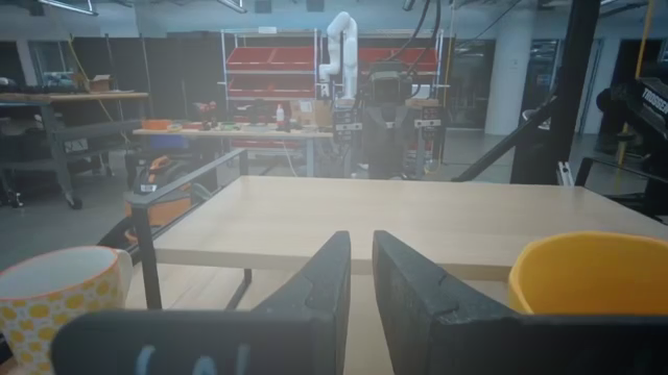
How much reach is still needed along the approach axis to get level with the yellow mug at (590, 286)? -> approximately 3.8 centimeters
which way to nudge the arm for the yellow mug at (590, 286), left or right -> right
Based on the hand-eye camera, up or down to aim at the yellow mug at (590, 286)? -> down
